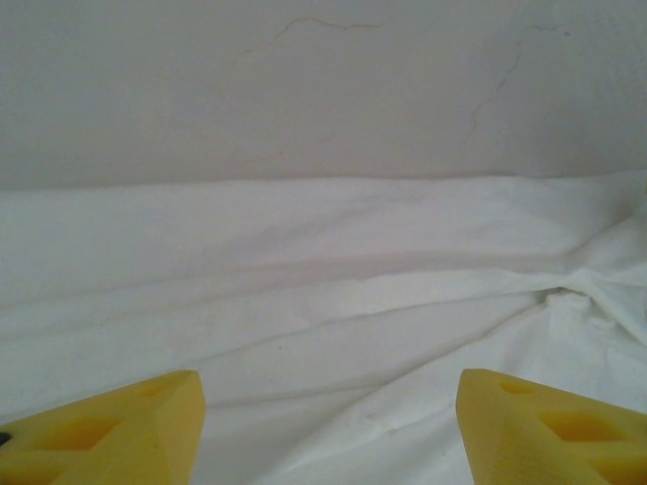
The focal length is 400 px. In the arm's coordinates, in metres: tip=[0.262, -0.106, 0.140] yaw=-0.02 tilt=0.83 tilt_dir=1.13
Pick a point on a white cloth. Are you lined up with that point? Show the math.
White cloth: at (329, 305)
Where the gripper would land if it went straight down: (234, 374)
Gap right in the image ≈ 0.051 m
Gap up in the image ≈ 0.038 m
Image right, in the arm's axes = (cos(yaw), sin(yaw)) = (cos(-0.02), sin(-0.02)) = (1.000, -0.020)
Image up, in the arm's axes = (-sin(yaw), cos(yaw)) = (0.020, 1.000)
Move = gap right × image right + gap up × image up = 0.051 × (1.000, -0.020) + 0.038 × (0.020, 1.000) = (0.052, 0.037) m
Target = tip + move = (0.262, -0.106) + (0.052, 0.037) = (0.314, -0.069) m
Length of the move = √(0.052² + 0.037²) = 0.064 m
Lined up (within 0.02 m)? 0.064 ≥ 0.02, so no
